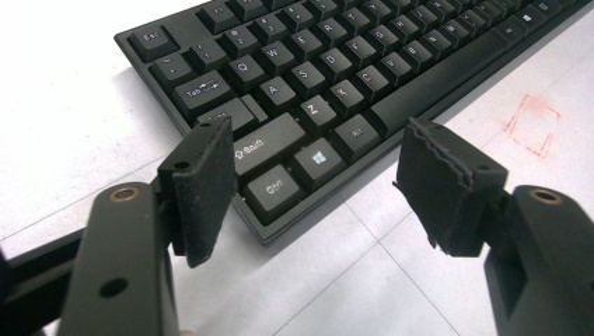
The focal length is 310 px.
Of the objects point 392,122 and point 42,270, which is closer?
point 42,270

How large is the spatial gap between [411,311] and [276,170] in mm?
81

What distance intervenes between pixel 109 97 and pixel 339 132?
0.384 feet

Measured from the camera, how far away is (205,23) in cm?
16.1

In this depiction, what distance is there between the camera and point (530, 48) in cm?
22.0

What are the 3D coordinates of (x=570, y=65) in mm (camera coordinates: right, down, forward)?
(197, -74, 218)

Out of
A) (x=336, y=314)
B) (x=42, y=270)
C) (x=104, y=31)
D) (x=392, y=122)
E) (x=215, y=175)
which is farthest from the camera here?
(x=104, y=31)

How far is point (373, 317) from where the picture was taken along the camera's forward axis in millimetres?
123

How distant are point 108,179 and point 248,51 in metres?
0.090

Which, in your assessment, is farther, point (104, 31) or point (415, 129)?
point (104, 31)

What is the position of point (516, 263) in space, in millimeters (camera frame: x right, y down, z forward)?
(47, 20, 64)

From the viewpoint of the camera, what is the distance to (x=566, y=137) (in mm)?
184

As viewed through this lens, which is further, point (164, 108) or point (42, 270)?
point (164, 108)

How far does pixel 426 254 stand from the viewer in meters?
0.138

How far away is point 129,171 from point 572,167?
0.780 ft

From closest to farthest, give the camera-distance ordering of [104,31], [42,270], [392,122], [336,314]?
1. [42,270]
2. [336,314]
3. [392,122]
4. [104,31]

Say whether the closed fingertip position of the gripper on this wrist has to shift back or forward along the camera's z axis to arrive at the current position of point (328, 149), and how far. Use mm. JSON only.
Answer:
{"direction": "forward", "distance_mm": 27}

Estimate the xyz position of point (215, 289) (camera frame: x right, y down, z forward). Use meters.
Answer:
(-0.032, 0.048, 0.119)

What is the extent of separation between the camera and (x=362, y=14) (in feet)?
0.580

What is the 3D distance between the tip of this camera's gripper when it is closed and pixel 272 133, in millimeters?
32

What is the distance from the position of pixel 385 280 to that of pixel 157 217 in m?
0.100

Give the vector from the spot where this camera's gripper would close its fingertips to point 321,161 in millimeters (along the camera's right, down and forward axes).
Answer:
(6, 2, 24)

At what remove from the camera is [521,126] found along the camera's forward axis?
184 millimetres

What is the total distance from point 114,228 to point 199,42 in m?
0.116

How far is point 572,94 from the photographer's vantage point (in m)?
0.203

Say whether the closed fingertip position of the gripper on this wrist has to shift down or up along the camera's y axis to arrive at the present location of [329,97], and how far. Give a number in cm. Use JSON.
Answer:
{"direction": "up", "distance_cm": 3.0}

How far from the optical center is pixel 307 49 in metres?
0.158
